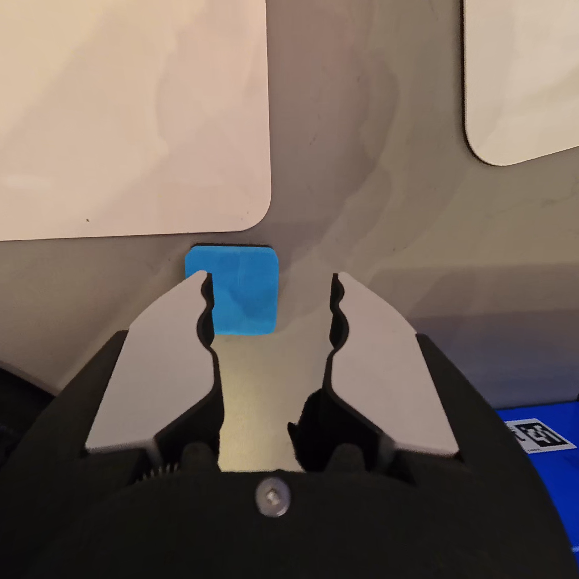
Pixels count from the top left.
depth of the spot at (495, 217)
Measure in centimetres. 19.9
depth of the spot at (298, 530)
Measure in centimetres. 4.5
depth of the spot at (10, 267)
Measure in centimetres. 15.2
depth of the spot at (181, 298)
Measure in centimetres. 10.4
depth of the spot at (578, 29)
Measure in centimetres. 16.8
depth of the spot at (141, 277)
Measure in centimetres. 16.8
